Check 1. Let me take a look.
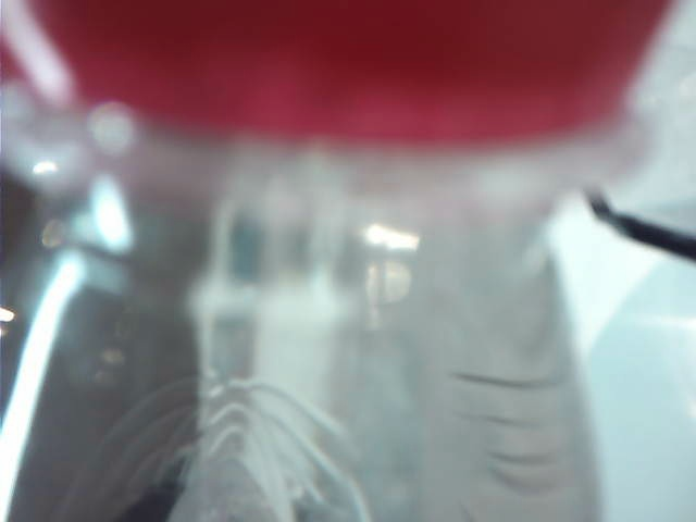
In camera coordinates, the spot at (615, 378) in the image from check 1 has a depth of 174mm.
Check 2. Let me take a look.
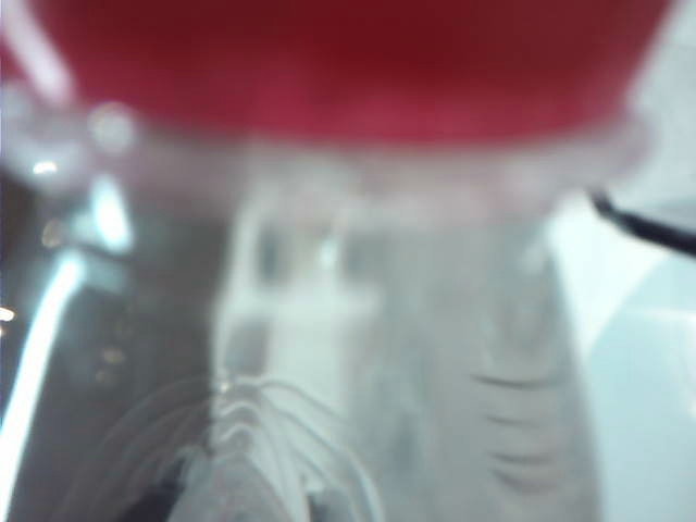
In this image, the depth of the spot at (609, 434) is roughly 180mm.
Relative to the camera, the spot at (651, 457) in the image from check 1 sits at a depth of 166mm.
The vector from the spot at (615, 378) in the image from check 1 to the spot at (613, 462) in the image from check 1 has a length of 33mm.
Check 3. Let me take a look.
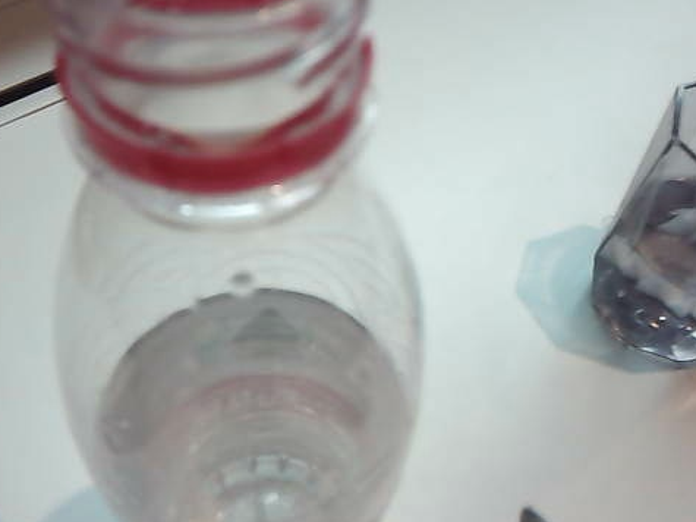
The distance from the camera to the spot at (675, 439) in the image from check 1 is 157mm.
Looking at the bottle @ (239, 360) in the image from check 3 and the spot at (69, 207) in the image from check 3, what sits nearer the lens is the bottle @ (239, 360) in the image from check 3.
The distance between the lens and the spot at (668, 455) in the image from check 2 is 160mm.
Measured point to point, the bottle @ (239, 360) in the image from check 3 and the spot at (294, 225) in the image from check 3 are 83mm apart.
